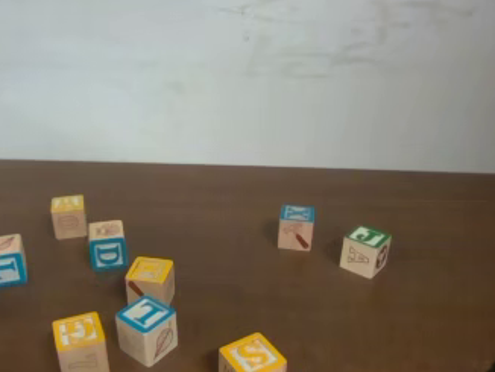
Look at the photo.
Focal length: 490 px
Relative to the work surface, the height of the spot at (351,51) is 146mm.
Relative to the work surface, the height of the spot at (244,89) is 100mm.
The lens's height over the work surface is 253mm.
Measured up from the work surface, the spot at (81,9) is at 189mm.
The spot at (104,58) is 134mm above the work surface.
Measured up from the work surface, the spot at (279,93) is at 96mm.
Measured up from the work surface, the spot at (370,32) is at 167mm.
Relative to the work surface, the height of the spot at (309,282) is 0mm.
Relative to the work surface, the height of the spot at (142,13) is 185mm.
